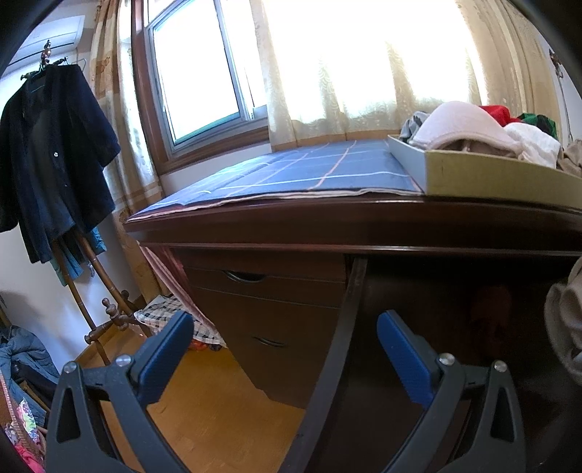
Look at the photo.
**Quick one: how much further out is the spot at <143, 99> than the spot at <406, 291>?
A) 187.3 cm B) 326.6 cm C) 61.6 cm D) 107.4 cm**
C) 61.6 cm

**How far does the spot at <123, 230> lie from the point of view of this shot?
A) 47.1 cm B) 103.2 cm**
B) 103.2 cm

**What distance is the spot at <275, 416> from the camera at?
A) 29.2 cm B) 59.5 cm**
B) 59.5 cm

